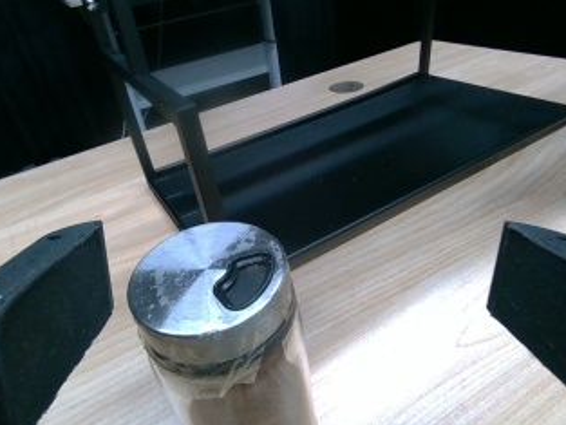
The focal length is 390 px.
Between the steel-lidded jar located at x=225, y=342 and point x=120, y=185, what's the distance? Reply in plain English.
The 3D distance between the steel-lidded jar located at x=225, y=342 and point x=120, y=185 comes to 326 mm.

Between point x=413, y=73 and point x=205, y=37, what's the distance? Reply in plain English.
The 3D distance between point x=413, y=73 and point x=205, y=37 comes to 1585 mm.

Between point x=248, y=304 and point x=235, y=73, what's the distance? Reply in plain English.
The 3D distance between point x=248, y=304 and point x=235, y=73 comes to 1968 mm.

